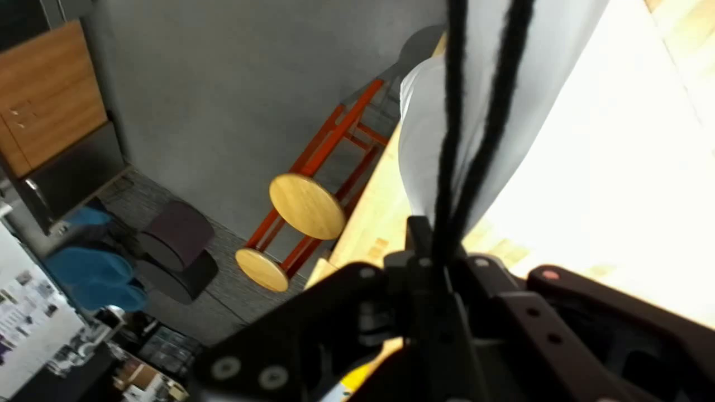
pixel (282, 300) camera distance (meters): 4.09
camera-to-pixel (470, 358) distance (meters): 0.08
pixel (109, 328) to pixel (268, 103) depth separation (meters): 3.23
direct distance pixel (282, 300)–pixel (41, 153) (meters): 2.34
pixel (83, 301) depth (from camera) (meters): 4.71
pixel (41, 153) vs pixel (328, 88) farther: pixel (41, 153)
